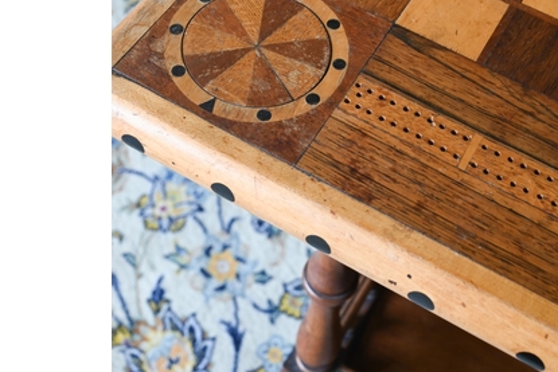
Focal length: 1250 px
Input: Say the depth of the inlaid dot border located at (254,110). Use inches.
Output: about 25.0 in
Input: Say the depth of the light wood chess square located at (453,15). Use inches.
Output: about 27.3 in
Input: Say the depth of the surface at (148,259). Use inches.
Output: about 36.4 in
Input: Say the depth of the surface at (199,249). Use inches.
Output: about 36.9 in
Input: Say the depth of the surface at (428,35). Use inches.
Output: about 26.9 in
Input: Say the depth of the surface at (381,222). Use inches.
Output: about 23.8 in
